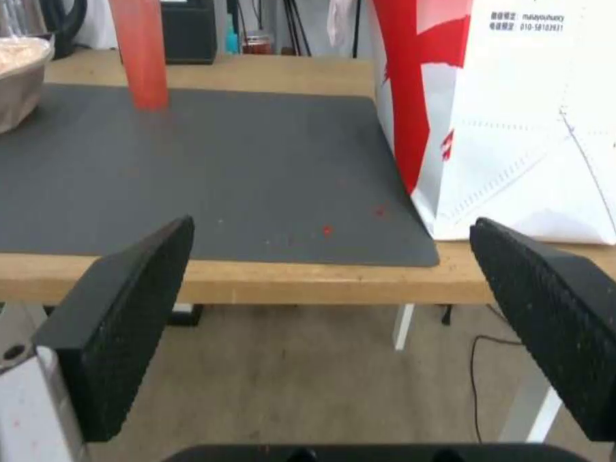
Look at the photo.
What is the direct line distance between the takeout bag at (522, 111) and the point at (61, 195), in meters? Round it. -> 0.47 m
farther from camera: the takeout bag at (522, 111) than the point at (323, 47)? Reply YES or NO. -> NO
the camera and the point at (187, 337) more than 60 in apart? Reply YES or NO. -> NO
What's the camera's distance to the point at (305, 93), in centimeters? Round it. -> 65 cm
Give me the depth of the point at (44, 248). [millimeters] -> 300 mm
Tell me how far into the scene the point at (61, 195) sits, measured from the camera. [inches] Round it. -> 14 in
